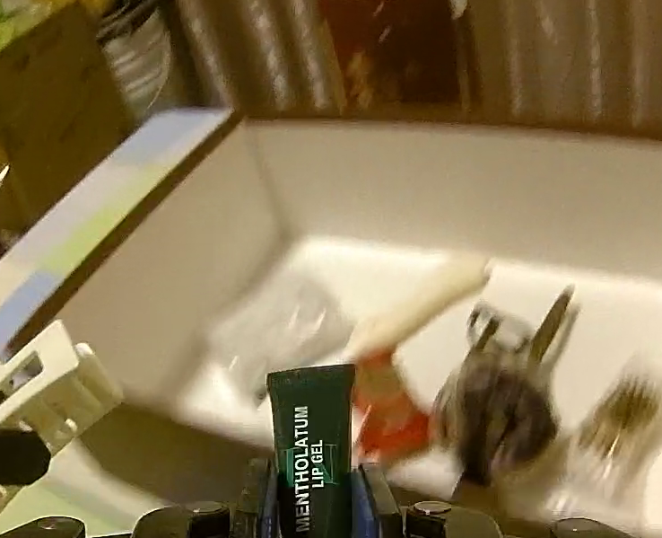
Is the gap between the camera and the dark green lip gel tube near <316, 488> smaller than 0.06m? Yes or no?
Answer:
No
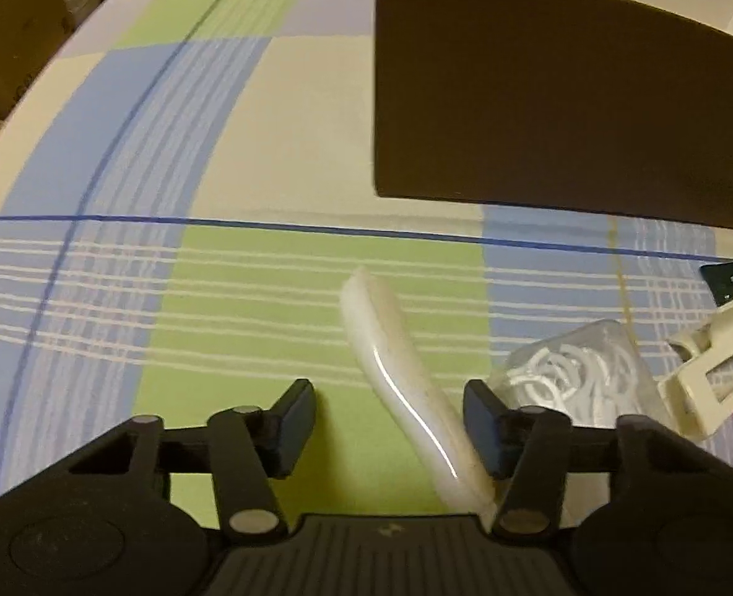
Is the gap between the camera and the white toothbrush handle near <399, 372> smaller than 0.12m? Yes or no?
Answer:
No
